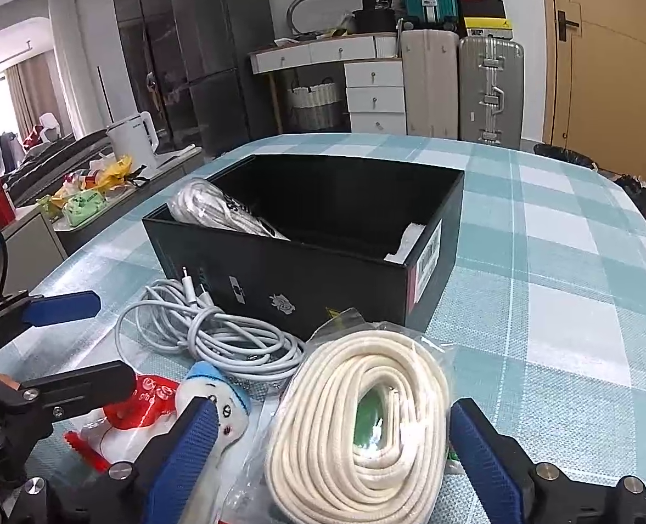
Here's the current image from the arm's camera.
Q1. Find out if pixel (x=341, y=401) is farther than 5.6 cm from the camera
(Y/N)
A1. Y.

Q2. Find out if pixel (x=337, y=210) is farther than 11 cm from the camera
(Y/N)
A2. Y.

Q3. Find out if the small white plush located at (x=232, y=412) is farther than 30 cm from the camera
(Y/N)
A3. N.

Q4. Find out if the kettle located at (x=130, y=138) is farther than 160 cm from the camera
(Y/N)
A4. N.

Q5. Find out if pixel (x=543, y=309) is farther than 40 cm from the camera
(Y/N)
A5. N.

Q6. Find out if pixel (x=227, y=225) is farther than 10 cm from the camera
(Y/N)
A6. Y.

